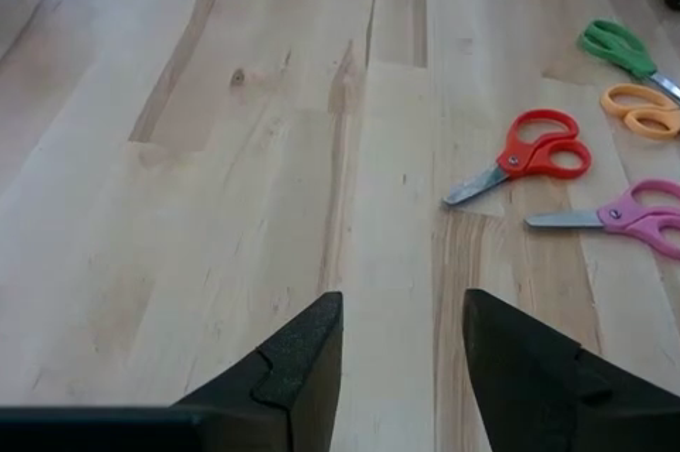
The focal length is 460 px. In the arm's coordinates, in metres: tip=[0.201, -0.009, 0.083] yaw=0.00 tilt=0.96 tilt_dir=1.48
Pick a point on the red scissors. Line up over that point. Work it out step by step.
Red scissors: pixel (523, 160)
Spot straight below the gripper: (357, 408)
Gap right in the image ≈ 0.100 m
Gap up in the image ≈ 0.146 m
Image right, in the arm's axes = (cos(yaw), sin(yaw)) = (cos(0.00), sin(0.00)) = (1.000, 0.000)
Image up, in the arm's axes = (-sin(yaw), cos(yaw)) = (0.000, 1.000)
Move = gap right × image right + gap up × image up = 0.100 × (1.000, 0.000) + 0.146 × (0.000, 1.000) = (0.100, 0.146) m
New position = tip + move = (0.201, -0.009) + (0.100, 0.146) = (0.301, 0.137) m
Distance to move = √(0.100² + 0.146²) = 0.177 m
Lined up before the move (within 0.02 m)? 0.177 ≥ 0.02, so no
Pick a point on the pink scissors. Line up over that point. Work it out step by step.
Pink scissors: pixel (634, 219)
Spot straight below the gripper: (357, 408)
Gap right in the image ≈ 0.160 m
Gap up in the image ≈ 0.108 m
Image right, in the arm's axes = (cos(yaw), sin(yaw)) = (cos(0.00), sin(0.00)) = (1.000, 0.000)
Image up, in the arm's axes = (-sin(yaw), cos(yaw)) = (0.000, 1.000)
Move = gap right × image right + gap up × image up = 0.160 × (1.000, 0.000) + 0.108 × (0.000, 1.000) = (0.160, 0.108) m
New position = tip + move = (0.201, -0.009) + (0.160, 0.108) = (0.361, 0.099) m
Distance to move = √(0.160² + 0.108²) = 0.193 m
Lined up before the move (within 0.02 m)? 0.193 ≥ 0.02, so no
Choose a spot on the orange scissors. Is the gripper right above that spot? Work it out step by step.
Orange scissors: pixel (656, 119)
Spot straight below the gripper: (357, 408)
Gap right in the image ≈ 0.215 m
Gap up in the image ≈ 0.203 m
Image right, in the arm's axes = (cos(yaw), sin(yaw)) = (cos(0.00), sin(0.00)) = (1.000, 0.000)
Image up, in the arm's axes = (-sin(yaw), cos(yaw)) = (0.000, 1.000)
Move = gap right × image right + gap up × image up = 0.215 × (1.000, 0.000) + 0.203 × (0.000, 1.000) = (0.215, 0.203) m
New position = tip + move = (0.201, -0.009) + (0.215, 0.203) = (0.416, 0.194) m
Distance to move = √(0.215² + 0.203²) = 0.296 m
Lined up (within 0.02 m)? 0.296 ≥ 0.02, so no
